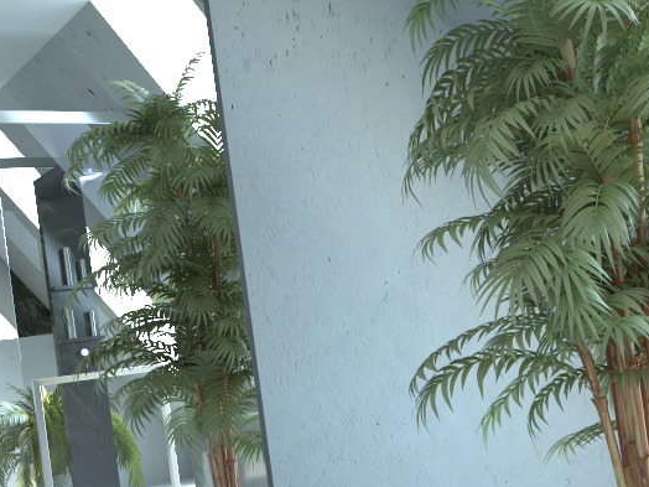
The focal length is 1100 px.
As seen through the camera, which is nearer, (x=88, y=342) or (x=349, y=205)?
(x=88, y=342)

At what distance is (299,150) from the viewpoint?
131 inches

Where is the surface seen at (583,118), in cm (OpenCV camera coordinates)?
(57, -27, 241)

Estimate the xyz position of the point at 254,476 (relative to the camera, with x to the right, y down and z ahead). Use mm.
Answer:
(-199, 660, 3084)

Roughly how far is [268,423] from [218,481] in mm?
219

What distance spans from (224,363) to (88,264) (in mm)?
471

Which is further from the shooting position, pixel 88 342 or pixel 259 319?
pixel 259 319

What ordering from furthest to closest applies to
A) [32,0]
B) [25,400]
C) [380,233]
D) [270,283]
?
[380,233]
[270,283]
[32,0]
[25,400]

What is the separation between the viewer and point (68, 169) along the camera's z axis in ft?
9.68

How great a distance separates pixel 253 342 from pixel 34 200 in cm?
72

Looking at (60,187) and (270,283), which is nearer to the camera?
(60,187)

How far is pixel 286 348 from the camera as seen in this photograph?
318 centimetres

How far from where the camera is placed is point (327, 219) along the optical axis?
3.33 m

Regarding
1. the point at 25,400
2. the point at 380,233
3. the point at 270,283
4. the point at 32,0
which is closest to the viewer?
the point at 25,400

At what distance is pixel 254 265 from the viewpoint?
3175 millimetres

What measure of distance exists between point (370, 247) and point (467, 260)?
0.38 meters

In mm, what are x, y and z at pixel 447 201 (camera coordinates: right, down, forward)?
(402, -136, 3582)

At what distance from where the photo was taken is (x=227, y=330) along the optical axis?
3113mm

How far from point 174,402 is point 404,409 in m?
0.76

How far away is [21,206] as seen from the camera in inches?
113

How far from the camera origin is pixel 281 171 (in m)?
3.27

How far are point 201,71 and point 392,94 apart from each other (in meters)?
0.65

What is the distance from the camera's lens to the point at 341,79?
3436 mm
